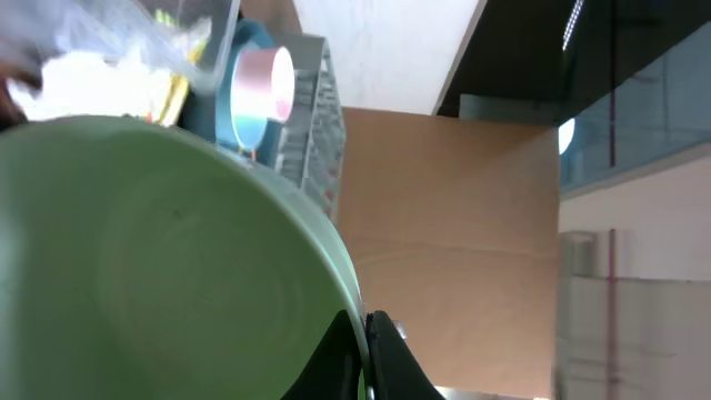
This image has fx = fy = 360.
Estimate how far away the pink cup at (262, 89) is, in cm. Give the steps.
Physical size ≈ 6.8 cm
Opposite edges: (261, 116), (266, 49)
Size in pixels = √((266 − 261)² + (116 − 49)²) = 67 px
Depth = focal length × physical size ÷ size in pixels = 360 × 6.8 ÷ 67 = 36.5 cm
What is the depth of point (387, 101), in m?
1.133
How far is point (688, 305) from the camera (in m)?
2.366
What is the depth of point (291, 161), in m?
0.538
